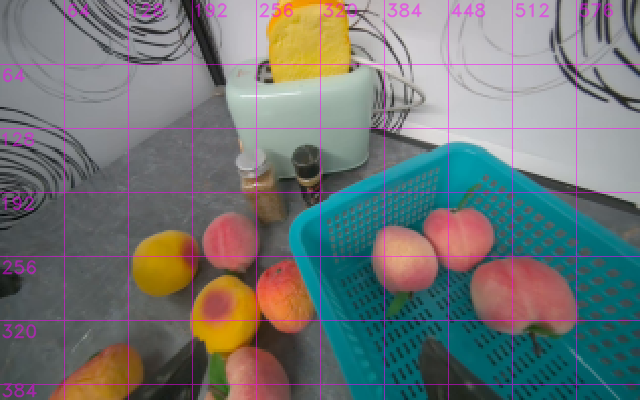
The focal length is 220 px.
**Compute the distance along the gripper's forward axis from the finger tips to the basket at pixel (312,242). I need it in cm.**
Around 14.5 cm to go.

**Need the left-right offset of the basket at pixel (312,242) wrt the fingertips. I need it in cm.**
0.3 cm to the left or so.

